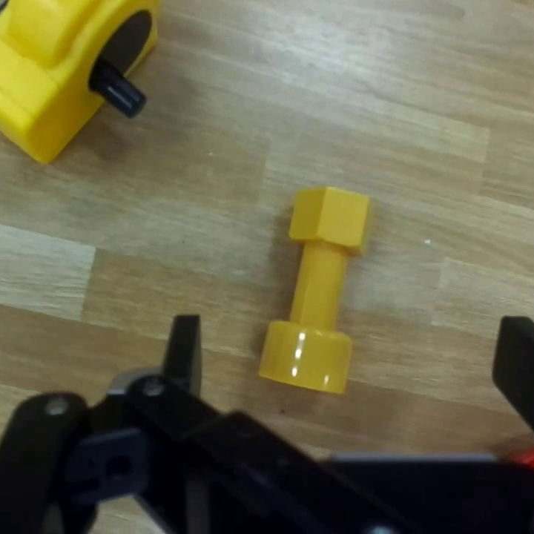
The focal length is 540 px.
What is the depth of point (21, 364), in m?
0.190
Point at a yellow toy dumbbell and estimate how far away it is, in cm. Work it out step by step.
Position in the image: (305, 353)
Opposite edges: (300, 385), (339, 189)
Span in pixels = sqrt((339 - 300)**2 + (385 - 189)**2) = 200 px
Real span ~ 6.6 cm
Depth = focal length * real span / span in pixels = 540 * 6.6 / 200 = 17.8 cm
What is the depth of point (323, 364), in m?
0.178
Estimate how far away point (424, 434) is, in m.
0.206
